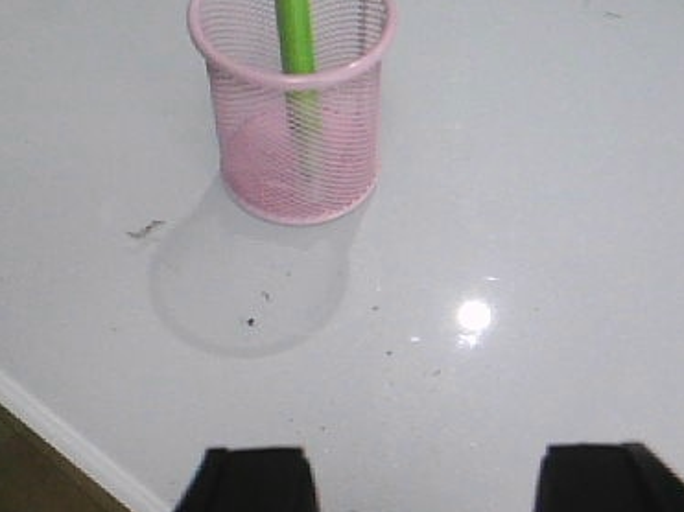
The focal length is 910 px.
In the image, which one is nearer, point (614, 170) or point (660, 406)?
point (660, 406)

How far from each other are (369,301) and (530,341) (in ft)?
0.25

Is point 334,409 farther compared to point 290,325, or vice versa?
point 290,325

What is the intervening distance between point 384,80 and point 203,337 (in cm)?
19.2

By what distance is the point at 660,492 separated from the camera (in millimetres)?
97

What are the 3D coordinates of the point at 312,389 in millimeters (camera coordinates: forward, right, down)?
(400, -13, 59)

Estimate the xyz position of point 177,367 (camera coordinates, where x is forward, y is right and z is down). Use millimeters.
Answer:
(407, -72, 49)

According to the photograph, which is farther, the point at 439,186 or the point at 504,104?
the point at 504,104

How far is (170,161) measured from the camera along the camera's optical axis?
1.573 ft

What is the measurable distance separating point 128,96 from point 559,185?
238mm

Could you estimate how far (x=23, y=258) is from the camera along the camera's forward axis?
44.2 centimetres

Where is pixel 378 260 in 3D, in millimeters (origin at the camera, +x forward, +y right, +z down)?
(442, 18, 2)

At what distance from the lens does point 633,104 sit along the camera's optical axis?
50.8 centimetres

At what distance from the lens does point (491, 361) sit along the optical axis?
0.41 m

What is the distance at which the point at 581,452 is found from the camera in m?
0.11

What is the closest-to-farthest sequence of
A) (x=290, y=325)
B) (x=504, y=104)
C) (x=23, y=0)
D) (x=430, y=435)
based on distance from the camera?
(x=430, y=435) → (x=290, y=325) → (x=504, y=104) → (x=23, y=0)

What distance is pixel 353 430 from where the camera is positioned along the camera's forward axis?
15.30 inches

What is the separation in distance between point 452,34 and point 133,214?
0.719 feet

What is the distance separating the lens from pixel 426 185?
471 mm

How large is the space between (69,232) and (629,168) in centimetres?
28.9

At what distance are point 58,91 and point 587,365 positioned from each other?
0.32 metres

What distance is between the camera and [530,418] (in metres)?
0.39

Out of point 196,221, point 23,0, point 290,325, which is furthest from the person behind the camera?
point 23,0
